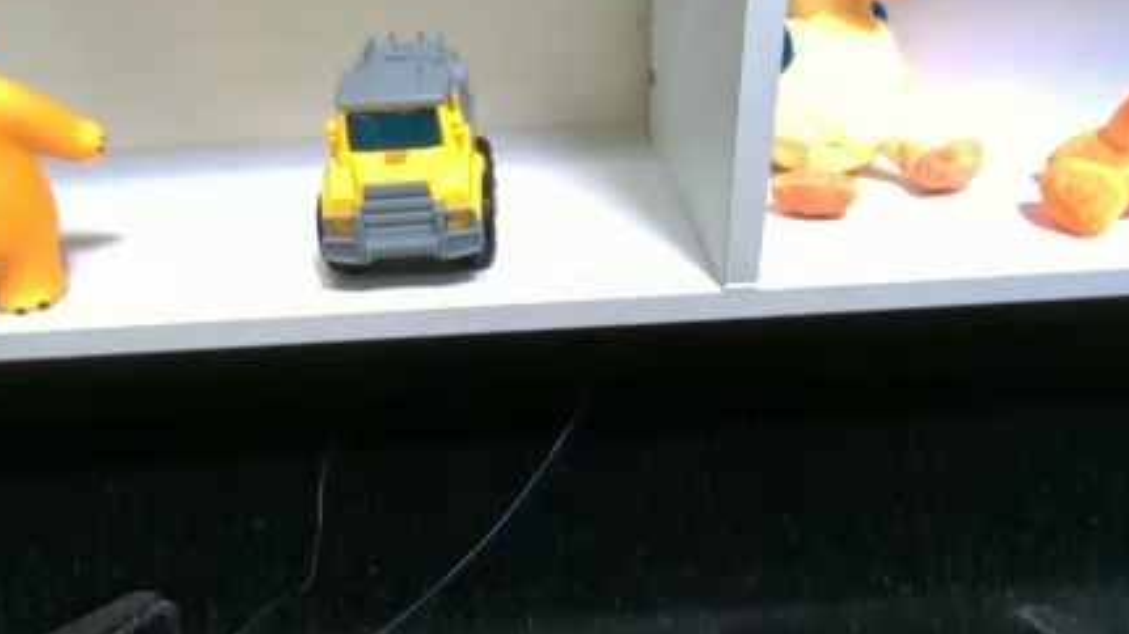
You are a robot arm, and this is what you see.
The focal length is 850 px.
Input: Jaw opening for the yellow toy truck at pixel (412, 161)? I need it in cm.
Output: 5.6 cm
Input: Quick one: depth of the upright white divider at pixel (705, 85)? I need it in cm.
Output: 30.9 cm
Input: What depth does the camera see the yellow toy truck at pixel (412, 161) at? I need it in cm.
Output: 28.7 cm
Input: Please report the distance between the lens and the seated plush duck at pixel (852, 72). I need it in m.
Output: 0.354 m
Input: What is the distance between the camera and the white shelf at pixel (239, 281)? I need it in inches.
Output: 12.6 in
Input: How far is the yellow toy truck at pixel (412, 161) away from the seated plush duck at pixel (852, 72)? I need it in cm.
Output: 19.5 cm
